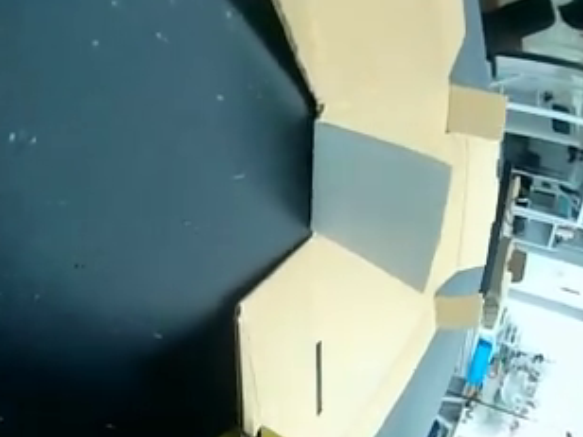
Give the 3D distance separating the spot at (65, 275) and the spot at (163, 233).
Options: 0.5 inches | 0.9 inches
0.9 inches
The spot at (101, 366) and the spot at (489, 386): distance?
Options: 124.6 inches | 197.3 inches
197.3 inches
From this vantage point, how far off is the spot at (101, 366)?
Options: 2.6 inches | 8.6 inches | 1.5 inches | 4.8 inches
2.6 inches
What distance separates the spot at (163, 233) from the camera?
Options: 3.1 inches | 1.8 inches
3.1 inches
